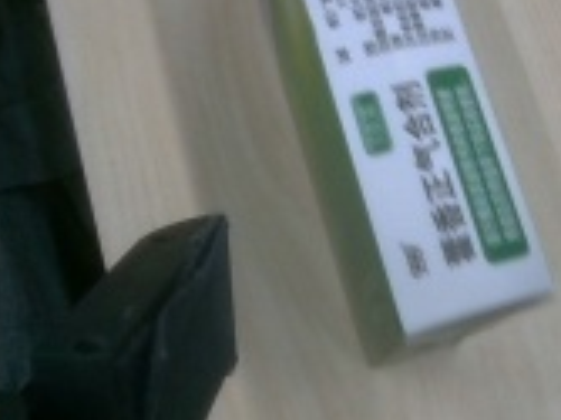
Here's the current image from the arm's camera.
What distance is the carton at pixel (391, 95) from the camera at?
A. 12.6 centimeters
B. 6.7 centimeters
A

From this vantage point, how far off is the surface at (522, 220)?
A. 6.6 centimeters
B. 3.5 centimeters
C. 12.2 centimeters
C

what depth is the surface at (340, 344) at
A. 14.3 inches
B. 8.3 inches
B

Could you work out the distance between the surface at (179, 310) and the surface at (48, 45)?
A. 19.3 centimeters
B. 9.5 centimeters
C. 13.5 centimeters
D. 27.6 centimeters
D

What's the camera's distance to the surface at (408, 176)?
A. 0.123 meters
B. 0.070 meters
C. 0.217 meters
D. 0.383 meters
A

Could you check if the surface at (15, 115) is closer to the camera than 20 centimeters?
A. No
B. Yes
A

